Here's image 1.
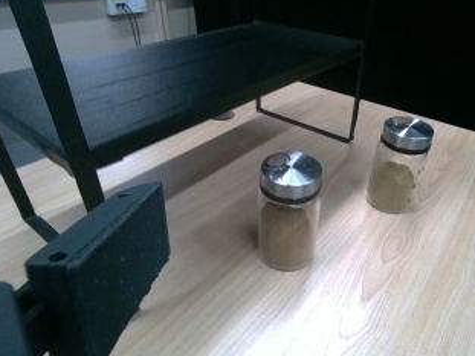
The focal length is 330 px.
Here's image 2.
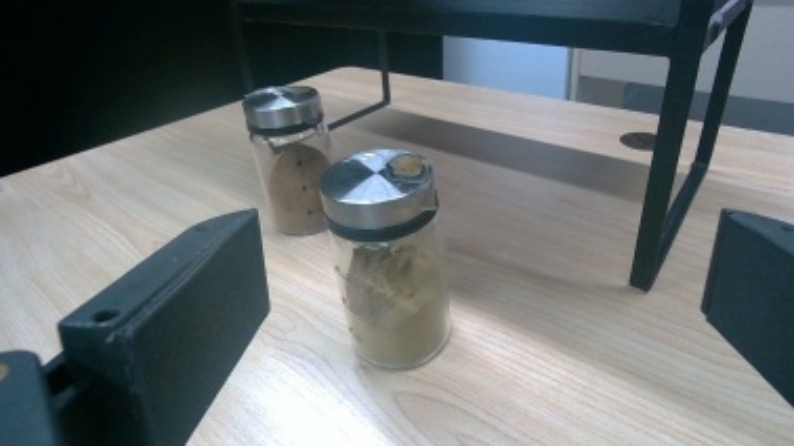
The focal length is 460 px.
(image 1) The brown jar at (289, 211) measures 7.0 centimetres across.
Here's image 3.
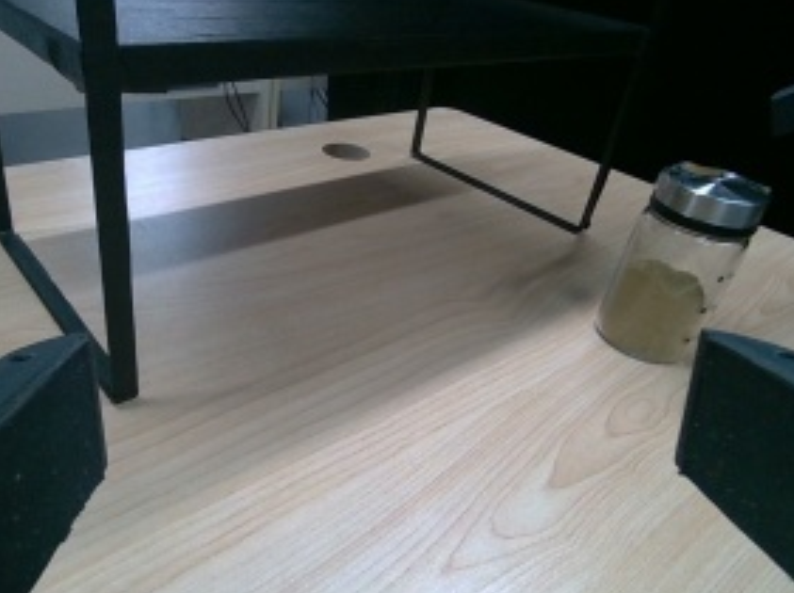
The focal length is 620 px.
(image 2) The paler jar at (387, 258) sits 27.7 centimetres from the camera.
